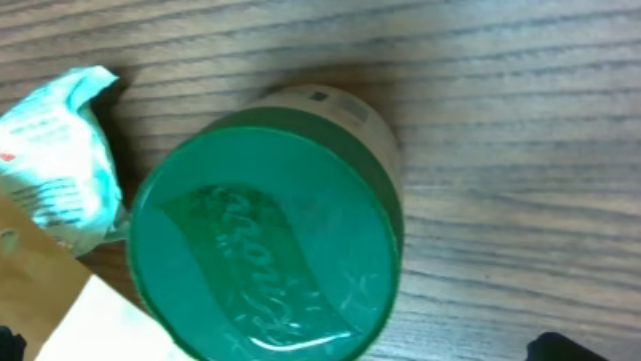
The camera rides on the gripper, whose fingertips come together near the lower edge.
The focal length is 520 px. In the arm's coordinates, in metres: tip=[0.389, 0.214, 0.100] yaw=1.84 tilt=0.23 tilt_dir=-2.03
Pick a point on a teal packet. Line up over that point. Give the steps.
Teal packet: pixel (39, 152)
Spot straight below the gripper: (306, 288)
Offset right in the image: about -0.103 m
Offset up in the image: about 0.014 m
Image right, in the arm's axes = (cos(yaw), sin(yaw)) = (cos(1.84), sin(1.84)) = (-0.266, 0.964)
Image up, in the arm's axes = (-sin(yaw), cos(yaw)) = (-0.964, -0.266)
Move = offset right * image right + offset up * image up = -0.103 * (-0.266, 0.964) + 0.014 * (-0.964, -0.266) = (0.014, -0.103) m
Target = tip + move = (0.389, 0.214) + (0.014, -0.103) = (0.403, 0.111) m
Length of the move = sqrt(0.014^2 + (-0.103)^2) = 0.104 m
Lined up to begin with (within 0.02 m)? 0.104 >= 0.02, so no
